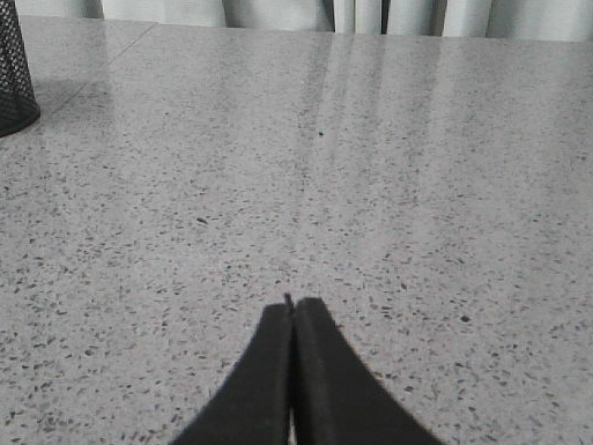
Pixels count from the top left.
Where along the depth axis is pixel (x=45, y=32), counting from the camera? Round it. The range from the camera to pixel (x=45, y=32) is 21 in.
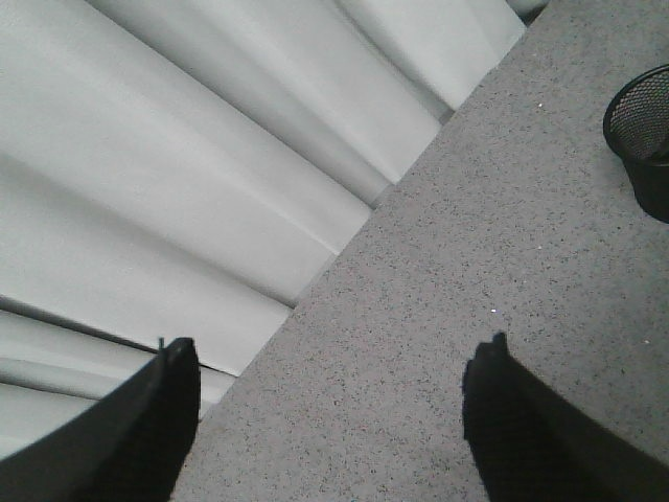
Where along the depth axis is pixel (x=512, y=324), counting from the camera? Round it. The range from the camera to pixel (x=512, y=324) is 18 in.
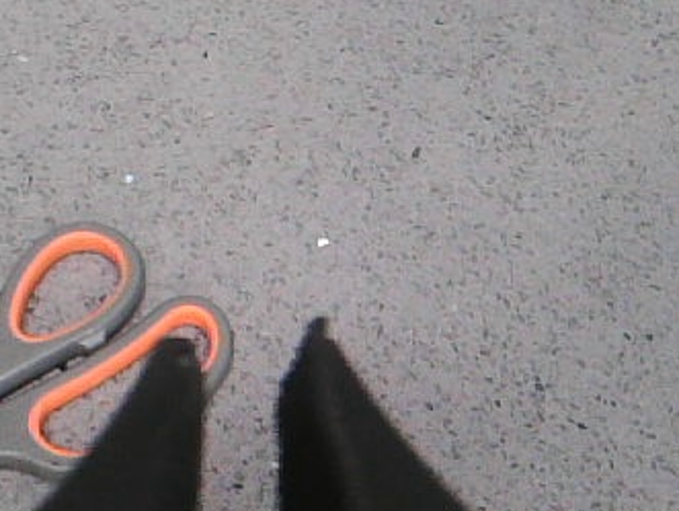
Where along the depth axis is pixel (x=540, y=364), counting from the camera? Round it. The range from the camera to pixel (x=540, y=364) is 14 in.
